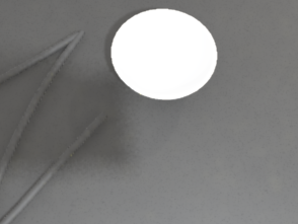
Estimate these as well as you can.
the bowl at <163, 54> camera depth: 15.4 in
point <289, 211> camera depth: 13.3 in
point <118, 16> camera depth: 16.2 in
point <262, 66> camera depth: 15.5 in
